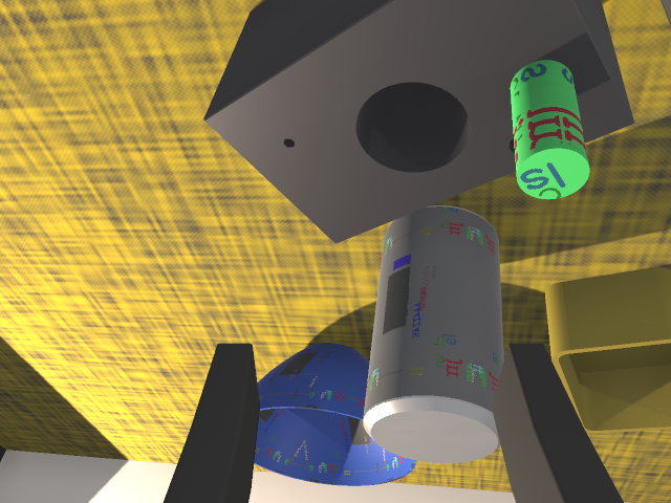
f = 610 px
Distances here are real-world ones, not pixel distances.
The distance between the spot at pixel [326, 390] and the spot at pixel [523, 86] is 266 mm.
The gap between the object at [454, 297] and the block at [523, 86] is 58 mm.
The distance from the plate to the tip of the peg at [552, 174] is 40 mm.
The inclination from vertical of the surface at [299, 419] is 33 degrees.
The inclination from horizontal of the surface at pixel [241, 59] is 90 degrees.
